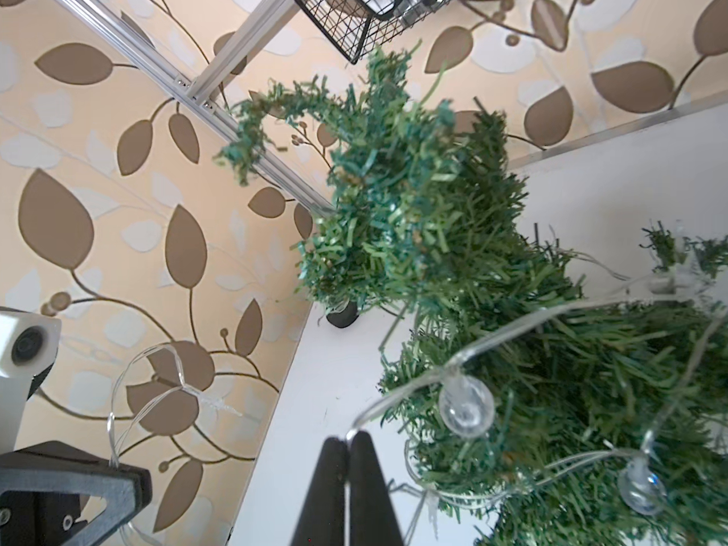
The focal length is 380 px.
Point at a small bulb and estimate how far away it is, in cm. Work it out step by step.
Position in the image: (643, 492)
Opposite edges: (624, 500), (658, 477)
Size in the image = √((658 − 624)² + (500 − 477)²) = 41 px
Physical size ≈ 1.7 cm
Depth = focal length × physical size / size in the image = 380 × 1.7 / 41 = 15.8 cm
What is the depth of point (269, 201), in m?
0.903
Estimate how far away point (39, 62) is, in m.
0.641
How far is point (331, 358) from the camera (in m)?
0.705
